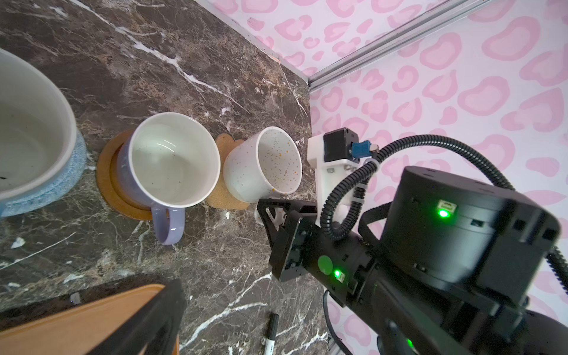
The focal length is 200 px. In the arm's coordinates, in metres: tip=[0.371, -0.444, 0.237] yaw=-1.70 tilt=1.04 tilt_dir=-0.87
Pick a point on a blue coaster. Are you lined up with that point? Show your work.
Blue coaster: at (66, 180)
Spot straight below the gripper: (132, 253)
Error right in the image ≈ -0.067 m
Error up in the image ≈ 0.072 m
Image right, in the arm's axes = (cos(yaw), sin(yaw)) = (cos(-1.70), sin(-1.70)) = (-0.129, -0.992)
Image up, in the arm's axes = (-sin(yaw), cos(yaw)) = (0.992, -0.129)
Move = error right × image right + error up × image up = -0.067 × (-0.129, -0.992) + 0.072 × (0.992, -0.129) = (0.080, 0.057) m
New position = tip + move = (0.371, -0.444) + (0.080, 0.057) = (0.451, -0.387) m
Length of the move = √(0.080² + 0.057²) = 0.098 m
Lined up (within 0.02 m)? 0.098 ≥ 0.02, so no
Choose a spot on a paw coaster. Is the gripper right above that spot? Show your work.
Paw coaster: at (224, 197)
Spot straight below the gripper: (132, 253)
Error right in the image ≈ 0.116 m
Error up in the image ≈ 0.073 m
Image right, in the arm's axes = (cos(yaw), sin(yaw)) = (cos(-1.70), sin(-1.70)) = (-0.129, -0.992)
Image up, in the arm's axes = (-sin(yaw), cos(yaw)) = (0.992, -0.129)
Move = error right × image right + error up × image up = 0.116 × (-0.129, -0.992) + 0.073 × (0.992, -0.129) = (0.057, -0.124) m
New position = tip + move = (0.371, -0.444) + (0.057, -0.124) = (0.428, -0.568) m
Length of the move = √(0.057² + (-0.124)²) = 0.136 m
Lined up (within 0.02 m)? 0.136 ≥ 0.02, so no
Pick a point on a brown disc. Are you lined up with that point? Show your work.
Brown disc: at (104, 178)
Spot straight below the gripper: (132, 253)
Error right in the image ≈ -0.038 m
Error up in the image ≈ 0.077 m
Image right, in the arm's axes = (cos(yaw), sin(yaw)) = (cos(-1.70), sin(-1.70)) = (-0.129, -0.992)
Image up, in the arm's axes = (-sin(yaw), cos(yaw)) = (0.992, -0.129)
Move = error right × image right + error up × image up = -0.038 × (-0.129, -0.992) + 0.077 × (0.992, -0.129) = (0.081, 0.028) m
New position = tip + move = (0.371, -0.444) + (0.081, 0.028) = (0.452, -0.416) m
Length of the move = √(0.081² + 0.028²) = 0.086 m
Lined up (within 0.02 m)? 0.086 ≥ 0.02, so no
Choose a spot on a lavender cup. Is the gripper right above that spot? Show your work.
Lavender cup: at (172, 160)
Spot straight below the gripper: (132, 253)
Error right in the image ≈ 0.028 m
Error up in the image ≈ 0.112 m
Image right, in the arm's axes = (cos(yaw), sin(yaw)) = (cos(-1.70), sin(-1.70)) = (-0.129, -0.992)
Image up, in the arm's axes = (-sin(yaw), cos(yaw)) = (0.992, -0.129)
Move = error right × image right + error up × image up = 0.028 × (-0.129, -0.992) + 0.112 × (0.992, -0.129) = (0.107, -0.042) m
New position = tip + move = (0.371, -0.444) + (0.107, -0.042) = (0.478, -0.486) m
Length of the move = √(0.107² + (-0.042)²) = 0.115 m
Lined up (within 0.02 m)? 0.115 ≥ 0.02, so no
